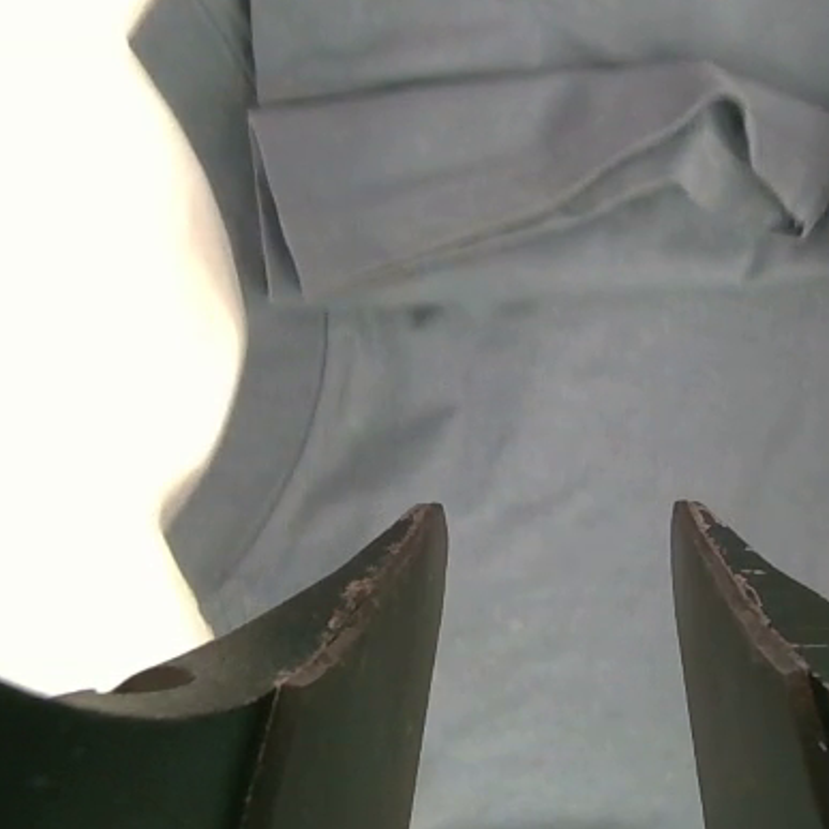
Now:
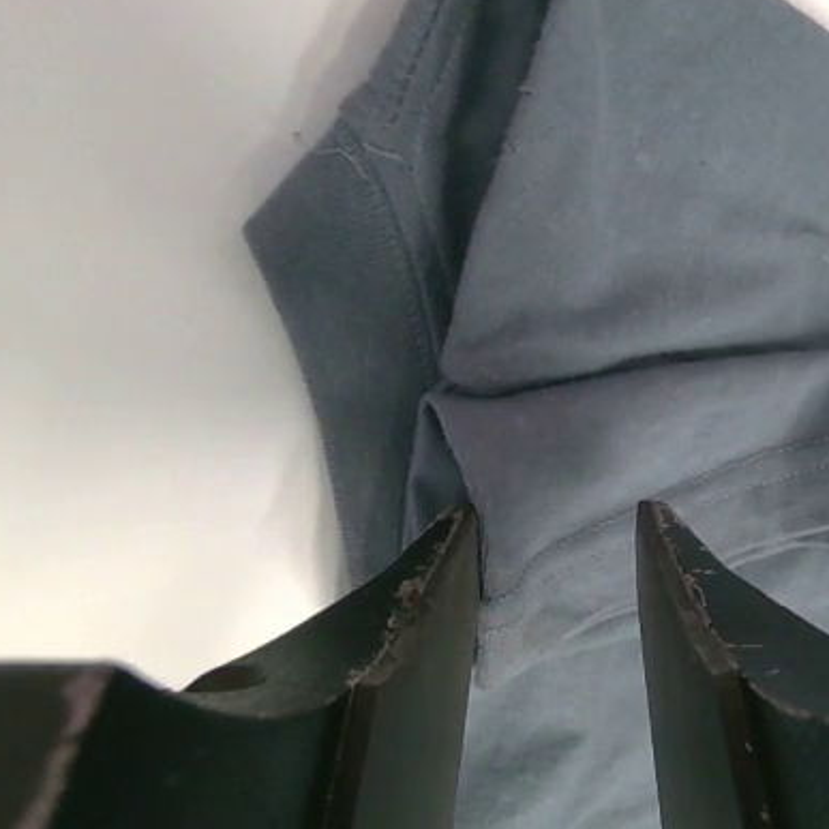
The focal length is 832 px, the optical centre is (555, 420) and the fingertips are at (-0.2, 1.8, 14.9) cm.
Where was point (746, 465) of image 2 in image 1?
[506, 158]
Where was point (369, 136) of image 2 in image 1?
out of view
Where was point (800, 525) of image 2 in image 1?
[560, 192]
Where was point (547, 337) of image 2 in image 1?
[317, 69]
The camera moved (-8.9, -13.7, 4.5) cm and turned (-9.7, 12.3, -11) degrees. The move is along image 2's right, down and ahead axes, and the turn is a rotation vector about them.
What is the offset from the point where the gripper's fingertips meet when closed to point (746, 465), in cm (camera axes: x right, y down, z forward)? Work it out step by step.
Same point in image 1: (506, 158)
Lens distortion: small
With the camera's turn undone = (506, 158) rotated by (9.7, -12.3, 11) degrees = (384, -42)
Parallax in y = -42 - 465 = -507 px
Pixels from centre = -42 - 420 = -462 px
Depth = (focal length × move down - pixels from centre × move ahead) / parallax = (832 × (-13.7) - (-462) × 4.5) / (-507) = (-11398.4 - (-2079)) / (-507) = -9319.4 / (-507) = 18.4 cm
Right of the camera = (x - centre x) × depth / focal length = (746 - 555) × 18.4 / 832 = 4.2 cm
Down from the camera = (y - centre y) × depth / focal length = (465 - 420) × 18.4 / 832 = 1.0 cm
Offset = (right, down, depth) - fingertips = (4.2, 1.0, 18.4) - (-0.2, 1.8, 14.9) = (4.4, -0.8, 3.5) cm
Would the fingertips close on that exact spot? no
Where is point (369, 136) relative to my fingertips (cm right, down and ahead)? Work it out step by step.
Same point in image 1: out of view, so can't triangulate
Depth ≈ 13.8 cm
Right of the camera = (x - centre x) × depth / focal length = (369 - 555) × 13.8 / 832 = -3.1 cm
Down from the camera = (y - centre y) × depth / focal length = (136 - 420) × 13.8 / 832 = -4.7 cm
Offset = (right, down, depth) - fingertips = (-3.1, -4.7, 13.8) - (-0.2, 1.8, 14.9) = (-2.9, -6.5, -1.1) cm
Would the fingertips close on that exact spot? no
